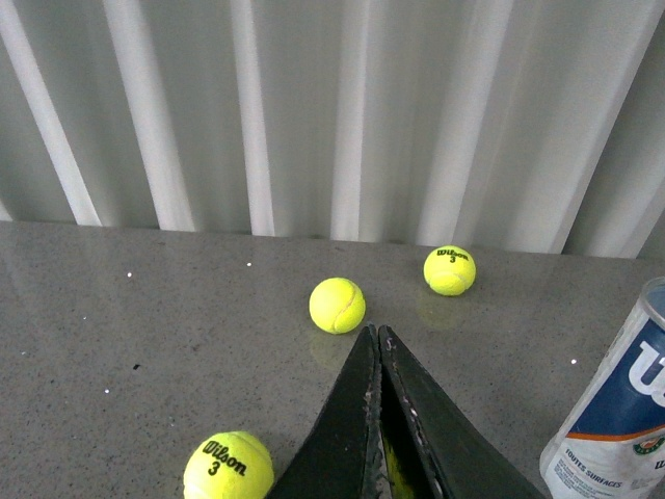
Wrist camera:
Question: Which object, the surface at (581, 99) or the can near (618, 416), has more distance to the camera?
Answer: The surface at (581, 99).

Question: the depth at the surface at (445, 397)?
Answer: I'd estimate 0.074 m.

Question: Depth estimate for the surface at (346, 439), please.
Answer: Close to 0.064 m.

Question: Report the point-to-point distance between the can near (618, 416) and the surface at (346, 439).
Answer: It comes to 0.270 m.

